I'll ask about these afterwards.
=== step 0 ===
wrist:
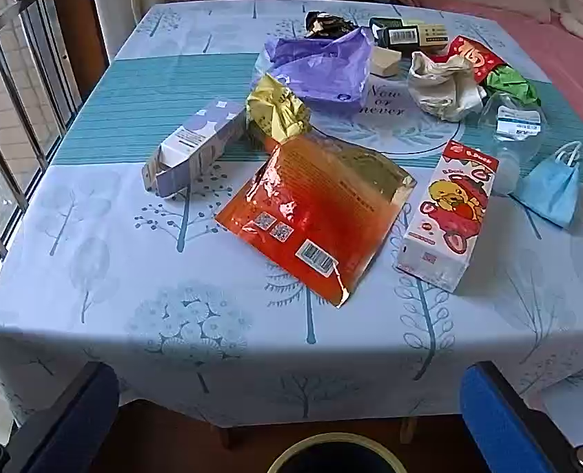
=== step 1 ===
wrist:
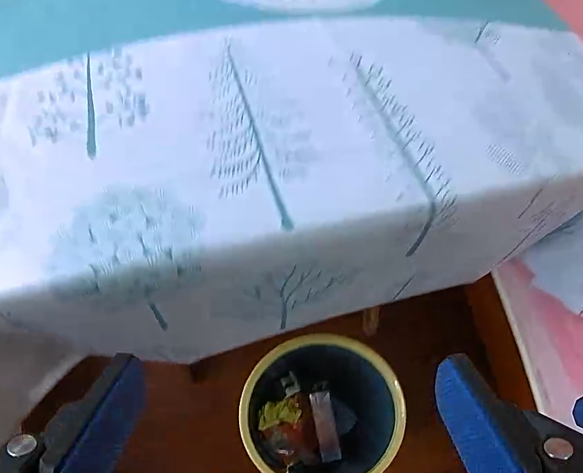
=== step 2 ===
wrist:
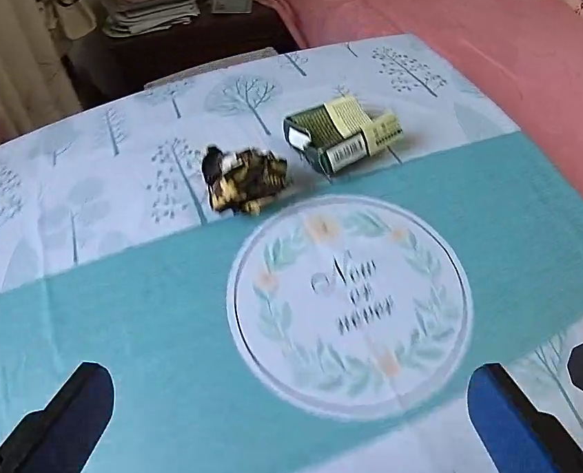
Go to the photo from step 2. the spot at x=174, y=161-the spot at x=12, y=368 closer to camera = spot at x=12, y=368
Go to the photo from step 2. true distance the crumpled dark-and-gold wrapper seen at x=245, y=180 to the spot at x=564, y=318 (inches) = 12.2
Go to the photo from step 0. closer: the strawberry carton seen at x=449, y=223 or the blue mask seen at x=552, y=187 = strawberry carton
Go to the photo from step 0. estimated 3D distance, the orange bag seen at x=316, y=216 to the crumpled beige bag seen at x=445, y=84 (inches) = 9.6
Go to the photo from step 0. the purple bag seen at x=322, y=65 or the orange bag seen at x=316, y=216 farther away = purple bag
